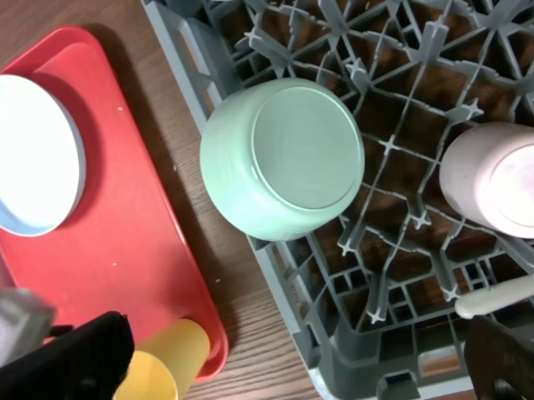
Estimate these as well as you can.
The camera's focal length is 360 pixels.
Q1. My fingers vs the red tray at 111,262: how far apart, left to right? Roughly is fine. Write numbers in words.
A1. Left by twenty-two centimetres.

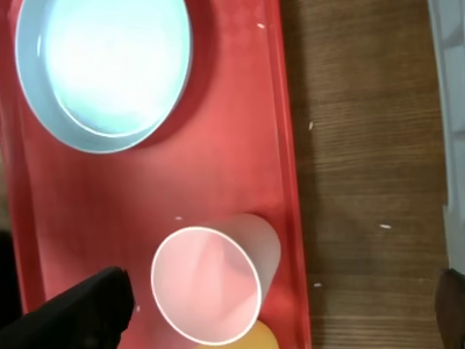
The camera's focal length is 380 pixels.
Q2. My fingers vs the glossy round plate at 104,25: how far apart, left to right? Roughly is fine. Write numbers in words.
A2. Left by sixteen centimetres.

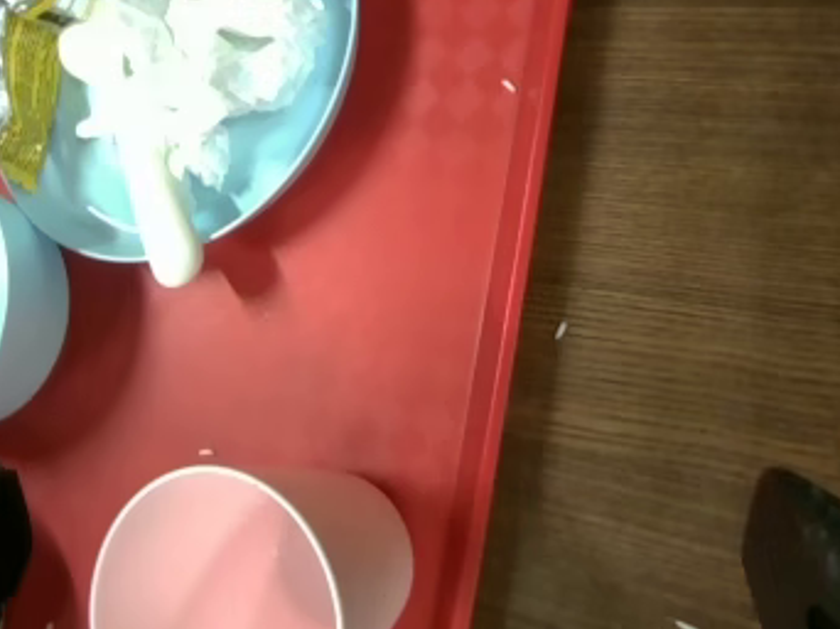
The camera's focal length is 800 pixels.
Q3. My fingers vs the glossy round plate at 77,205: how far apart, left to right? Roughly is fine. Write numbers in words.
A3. Left by thirteen centimetres.

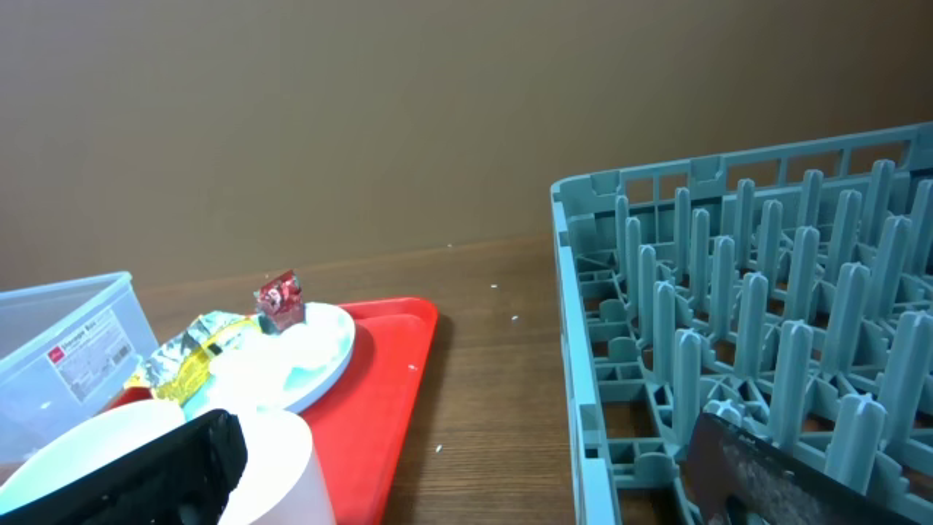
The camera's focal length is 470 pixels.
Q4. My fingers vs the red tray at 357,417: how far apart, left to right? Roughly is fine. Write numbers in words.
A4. Left by eight centimetres.

